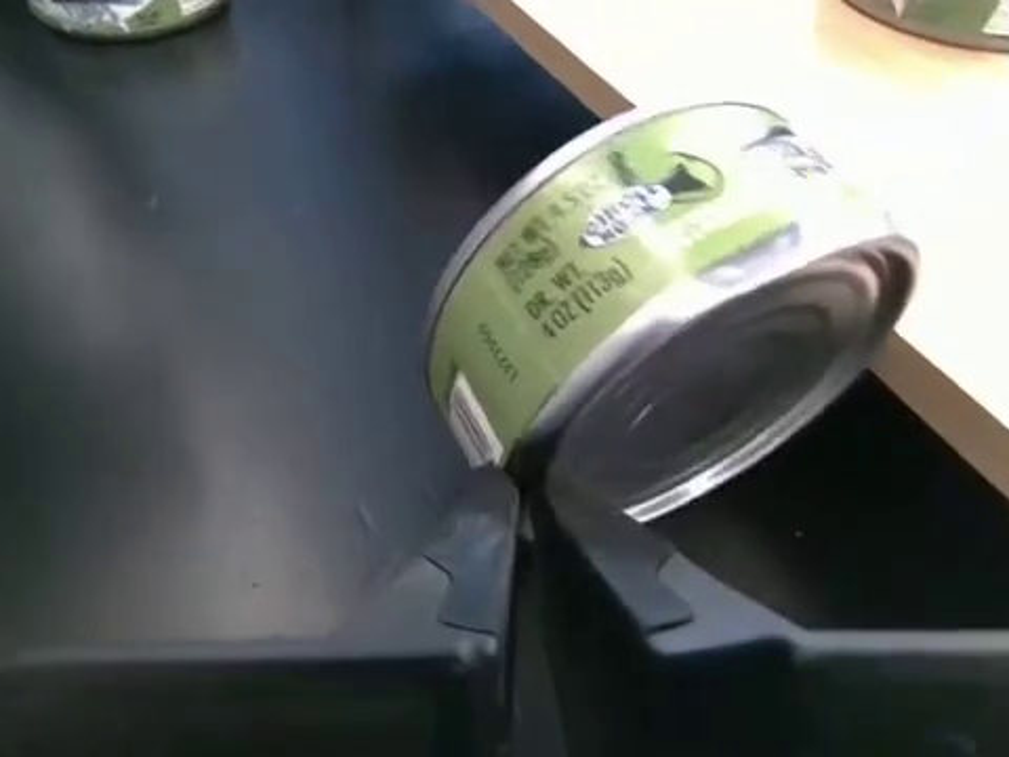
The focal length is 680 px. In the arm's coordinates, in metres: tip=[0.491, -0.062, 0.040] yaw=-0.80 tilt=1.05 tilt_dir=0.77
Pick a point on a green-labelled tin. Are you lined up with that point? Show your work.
Green-labelled tin: at (665, 297)
Spot straight below the gripper: (531, 497)
Offset right in the image ≈ 0.015 m
Offset up in the image ≈ 0.009 m
Image right, in the arm's axes = (cos(yaw), sin(yaw)) = (cos(-0.80), sin(-0.80)) = (0.697, -0.717)
Image up, in the arm's axes = (-sin(yaw), cos(yaw)) = (0.717, 0.697)
Move = offset right · image right + offset up · image up = 0.015 · (0.697, -0.717) + 0.009 · (0.717, 0.697) = (0.017, -0.004) m
Target = tip + move = (0.491, -0.062) + (0.017, -0.004) = (0.508, -0.066) m
Length of the move = √(0.017² + (-0.004)²) = 0.017 m
Lined up (within 0.02 m)? 0.017 < 0.02, so yes
